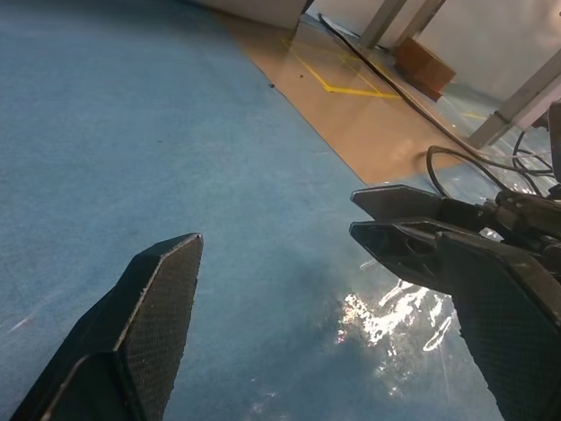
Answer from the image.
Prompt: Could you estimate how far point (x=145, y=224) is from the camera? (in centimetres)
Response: Point (x=145, y=224) sits about 18 cm away.

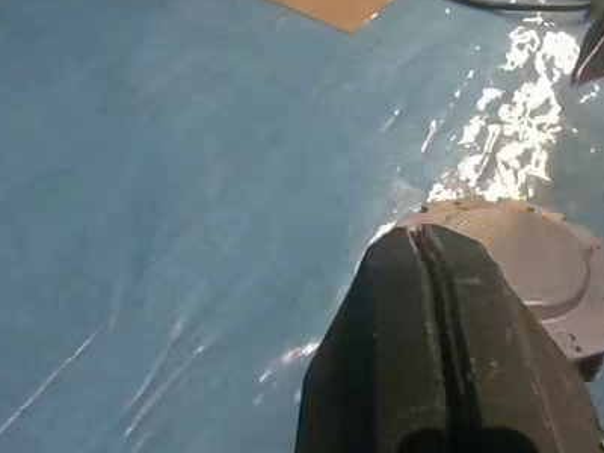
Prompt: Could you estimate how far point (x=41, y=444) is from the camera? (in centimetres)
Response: Point (x=41, y=444) sits about 20 cm away.

